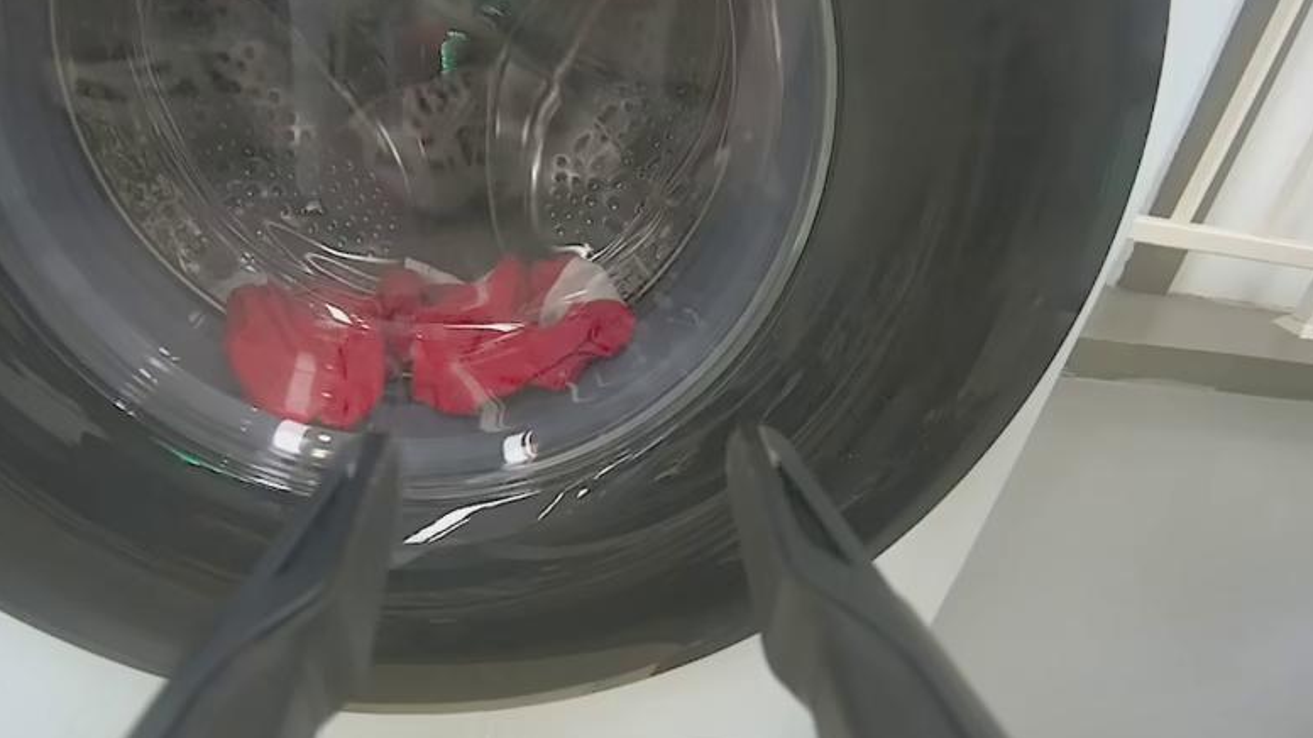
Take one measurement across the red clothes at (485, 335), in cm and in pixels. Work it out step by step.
True size ≈ 17.8 cm
Endpoints: (231, 363), (633, 319)
Size in the image = √((633 − 231)² + (363 − 319)²) = 404 px
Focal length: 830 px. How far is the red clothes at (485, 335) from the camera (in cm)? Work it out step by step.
Depth = focal length × true size ÷ size in the image = 830 × 17.8 ÷ 404 = 36.6 cm
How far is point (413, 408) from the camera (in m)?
0.382
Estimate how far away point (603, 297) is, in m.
0.391
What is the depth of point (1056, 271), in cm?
27.8
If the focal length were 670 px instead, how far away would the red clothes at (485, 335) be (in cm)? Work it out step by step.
Depth = focal length × true size ÷ size in the image = 670 × 17.8 ÷ 404 = 29.5 cm
